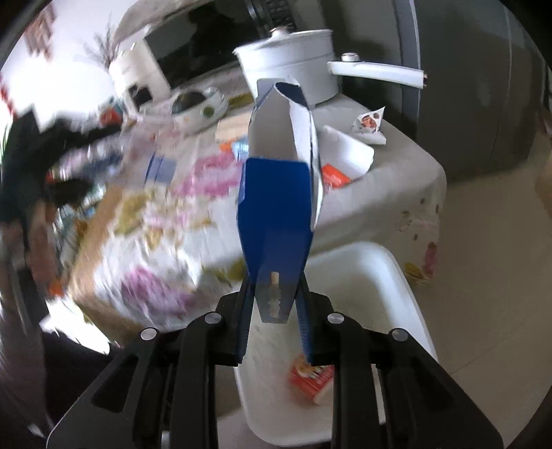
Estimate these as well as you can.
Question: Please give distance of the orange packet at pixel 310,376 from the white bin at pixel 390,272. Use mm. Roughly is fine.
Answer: 230

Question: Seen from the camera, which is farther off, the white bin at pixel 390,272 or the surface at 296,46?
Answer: surface at 296,46

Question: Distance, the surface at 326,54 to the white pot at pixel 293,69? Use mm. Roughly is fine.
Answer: 87

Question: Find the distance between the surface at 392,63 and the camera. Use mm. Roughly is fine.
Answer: 339

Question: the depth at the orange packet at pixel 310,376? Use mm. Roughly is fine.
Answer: 300

